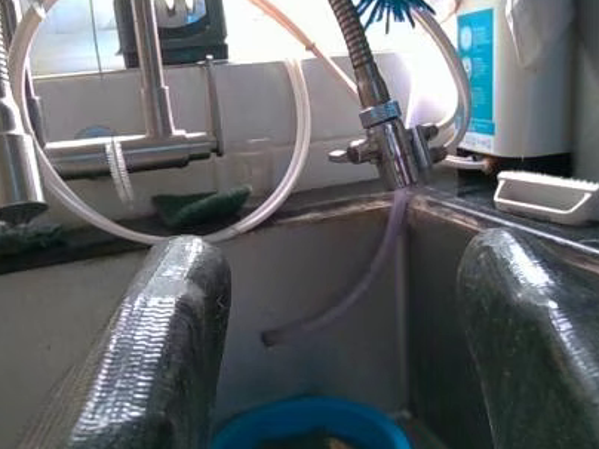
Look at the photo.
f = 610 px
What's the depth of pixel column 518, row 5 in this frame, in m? 0.433m
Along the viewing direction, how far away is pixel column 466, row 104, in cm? 40.0cm
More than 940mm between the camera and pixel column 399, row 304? No
